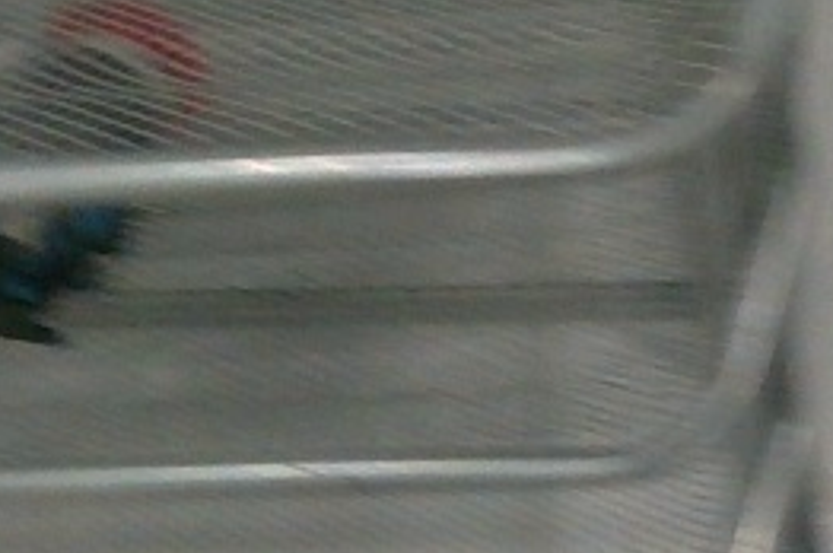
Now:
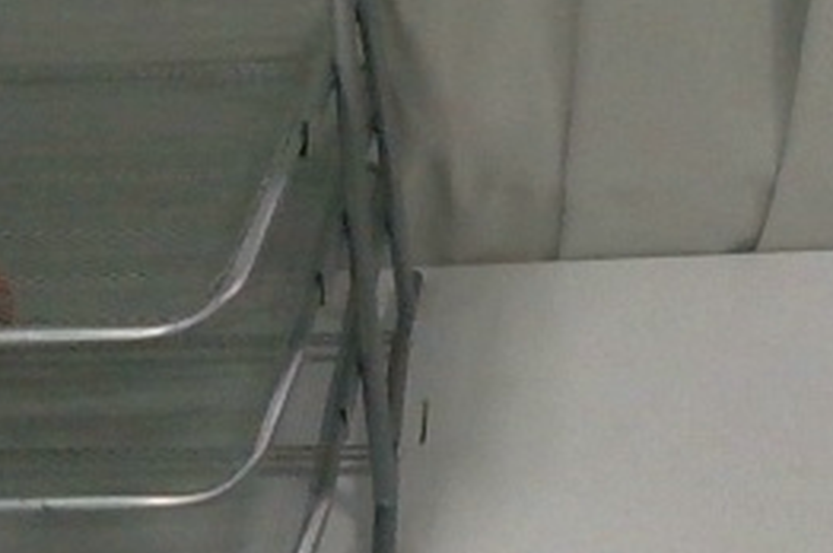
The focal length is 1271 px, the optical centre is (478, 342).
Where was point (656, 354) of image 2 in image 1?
out of view
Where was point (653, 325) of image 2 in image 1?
out of view
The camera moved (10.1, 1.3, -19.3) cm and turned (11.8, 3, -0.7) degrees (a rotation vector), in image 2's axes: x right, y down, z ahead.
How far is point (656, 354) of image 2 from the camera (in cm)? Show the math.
Match in image 1: out of view, so can't triangulate
Depth by eye ~ 65.2 cm
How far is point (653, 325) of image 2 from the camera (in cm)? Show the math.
Match in image 1: out of view, so can't triangulate
Depth by eye ~ 67.8 cm
